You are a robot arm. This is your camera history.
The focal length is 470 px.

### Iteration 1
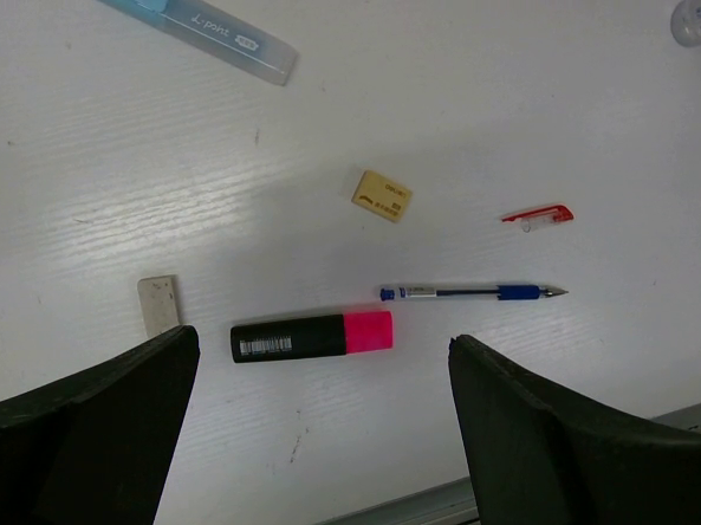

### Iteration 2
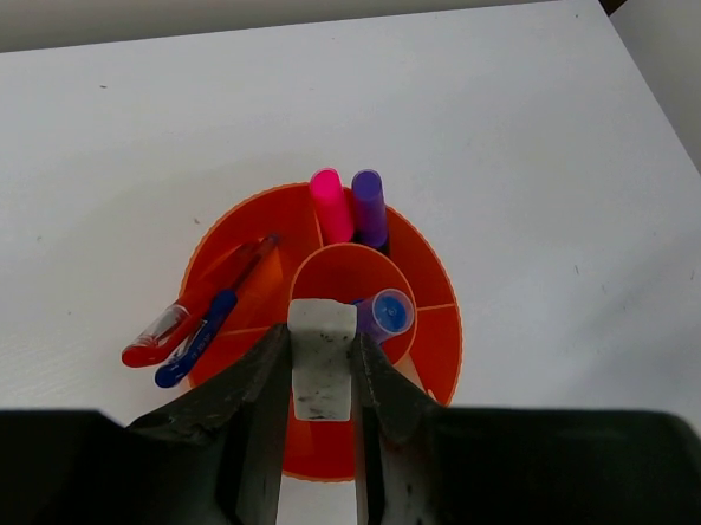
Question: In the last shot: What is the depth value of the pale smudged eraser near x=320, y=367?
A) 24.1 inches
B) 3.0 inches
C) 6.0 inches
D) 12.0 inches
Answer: C

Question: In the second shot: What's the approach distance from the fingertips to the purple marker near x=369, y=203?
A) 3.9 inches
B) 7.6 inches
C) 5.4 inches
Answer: A

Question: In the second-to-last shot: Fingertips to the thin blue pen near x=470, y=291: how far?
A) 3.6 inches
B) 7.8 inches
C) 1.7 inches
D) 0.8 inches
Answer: B

